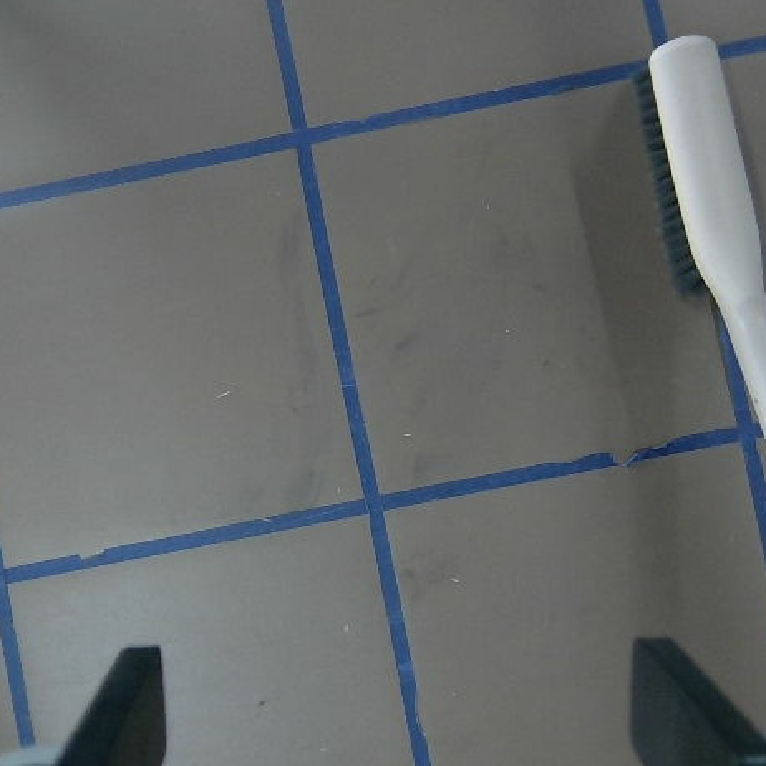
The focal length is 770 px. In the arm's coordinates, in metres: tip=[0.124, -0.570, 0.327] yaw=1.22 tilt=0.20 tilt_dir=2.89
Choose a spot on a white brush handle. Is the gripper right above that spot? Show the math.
White brush handle: at (695, 116)
Spot straight below the gripper: (373, 523)
Error right in the picture ≈ 0.187 m
Error up in the picture ≈ 0.227 m
Picture right, in the arm's axes = (cos(yaw), sin(yaw)) = (cos(1.22), sin(1.22)) = (0.344, 0.939)
Picture up, in the arm's axes = (-sin(yaw), cos(yaw)) = (-0.939, 0.344)
Move = error right × picture right + error up × picture up = 0.187 × (0.344, 0.939) + 0.227 × (-0.939, 0.344) = (-0.149, 0.254) m
Target = tip + move = (0.124, -0.570) + (-0.149, 0.254) = (-0.025, -0.316) m
Distance to move = √((-0.149)² + 0.254²) = 0.294 m
Lined up (within 0.02 m)? 0.294 ≥ 0.02, so no
